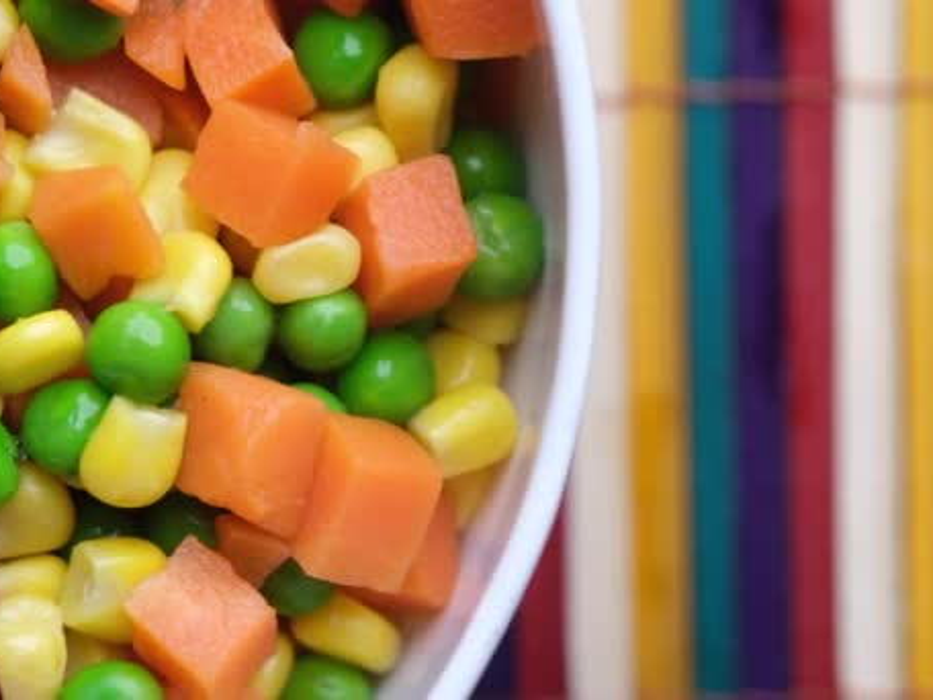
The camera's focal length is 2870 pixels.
To grasp the diced carrot at (367, 504), what opening width is needed? Tell me briefly. The true width of the diced carrot at (367, 504) is 0.9 cm.
